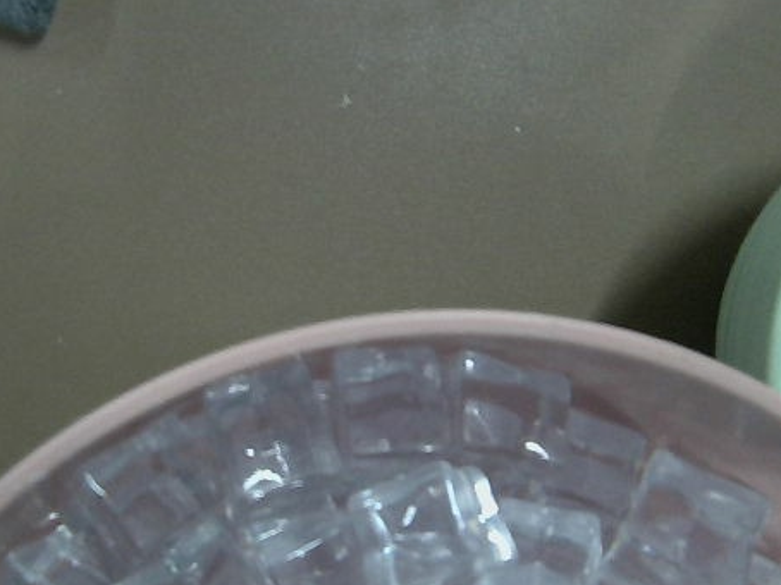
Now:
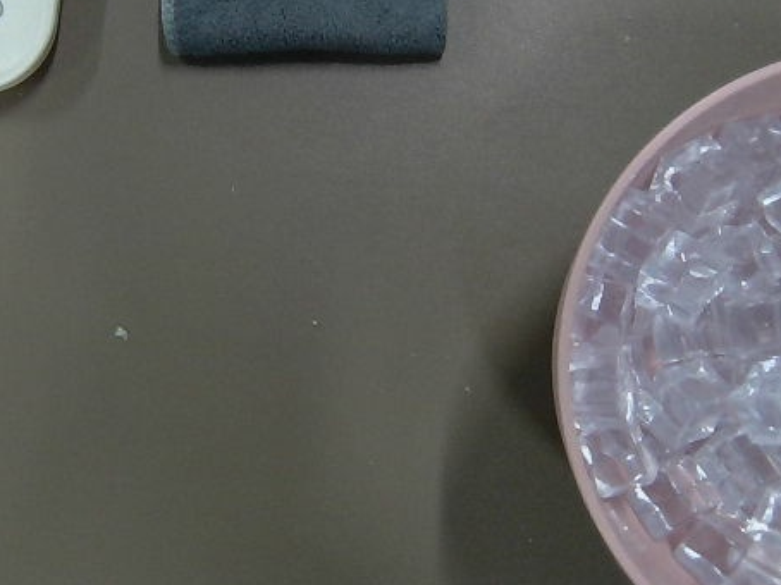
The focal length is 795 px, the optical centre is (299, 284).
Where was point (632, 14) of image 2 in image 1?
[366, 64]
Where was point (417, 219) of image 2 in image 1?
out of view
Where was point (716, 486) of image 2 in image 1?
out of view
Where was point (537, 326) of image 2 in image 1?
hidden
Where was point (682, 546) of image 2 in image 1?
out of view
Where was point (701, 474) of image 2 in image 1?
out of view
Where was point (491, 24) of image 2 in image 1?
[138, 10]
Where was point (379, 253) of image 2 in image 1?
out of view
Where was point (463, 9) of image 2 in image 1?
out of view
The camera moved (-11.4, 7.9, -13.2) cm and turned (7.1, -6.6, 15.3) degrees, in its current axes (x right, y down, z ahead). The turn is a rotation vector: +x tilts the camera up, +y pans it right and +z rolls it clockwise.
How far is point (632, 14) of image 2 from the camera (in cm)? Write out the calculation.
In image 1: (366, 64)
Lens distortion: small
Corrected for the turn = (366, 64) rotated by (-7.1, 6.6, -15.3) degrees = (408, 142)
Shift in x = 408 - 632 = -224 px
Pixels from centre = 408 - 299 = 109 px
Depth = (focal length · move right - pixels from centre · move ahead) / shift = (795 · (-11.4) - 109 · (-13.2)) / (-224) = (-9063 - (-1438.8)) / (-224) = -7624.2 / (-224) = 34.0 cm
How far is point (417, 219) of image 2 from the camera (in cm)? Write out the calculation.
In image 1: out of view, so can't triangulate
Depth ≈ 34.2 cm
